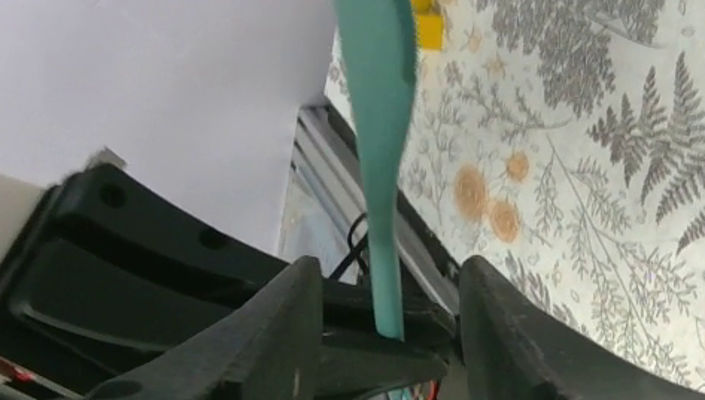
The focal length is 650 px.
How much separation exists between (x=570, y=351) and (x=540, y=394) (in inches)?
0.74

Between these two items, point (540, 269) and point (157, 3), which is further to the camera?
point (157, 3)

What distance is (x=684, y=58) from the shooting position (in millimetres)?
290

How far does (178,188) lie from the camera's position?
2.394 ft

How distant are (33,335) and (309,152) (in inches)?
21.56

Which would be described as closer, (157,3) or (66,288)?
(66,288)

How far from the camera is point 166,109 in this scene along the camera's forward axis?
2.184ft

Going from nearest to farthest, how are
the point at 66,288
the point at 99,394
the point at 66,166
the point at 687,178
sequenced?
the point at 99,394
the point at 66,288
the point at 687,178
the point at 66,166

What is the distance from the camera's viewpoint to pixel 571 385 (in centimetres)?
7.4

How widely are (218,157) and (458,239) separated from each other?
0.347m

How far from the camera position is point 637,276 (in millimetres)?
327

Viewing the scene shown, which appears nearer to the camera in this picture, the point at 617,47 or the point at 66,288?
the point at 66,288

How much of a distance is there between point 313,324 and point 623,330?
0.261m

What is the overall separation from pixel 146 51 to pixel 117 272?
48.3 centimetres

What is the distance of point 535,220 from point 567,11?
0.413 ft

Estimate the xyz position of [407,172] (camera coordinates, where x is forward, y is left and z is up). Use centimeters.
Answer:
(53.0, -4.6, 2.3)

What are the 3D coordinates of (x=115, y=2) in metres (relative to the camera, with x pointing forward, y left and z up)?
(0.585, 0.211, 0.176)

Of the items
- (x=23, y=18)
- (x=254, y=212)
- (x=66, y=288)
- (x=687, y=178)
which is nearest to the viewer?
(x=66, y=288)

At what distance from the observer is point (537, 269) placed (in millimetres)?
397

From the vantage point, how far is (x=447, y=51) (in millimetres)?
463

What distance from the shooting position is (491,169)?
1.411 feet

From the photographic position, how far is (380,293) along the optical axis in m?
0.179

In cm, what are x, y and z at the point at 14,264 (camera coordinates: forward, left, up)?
(18.6, 9.4, -1.8)
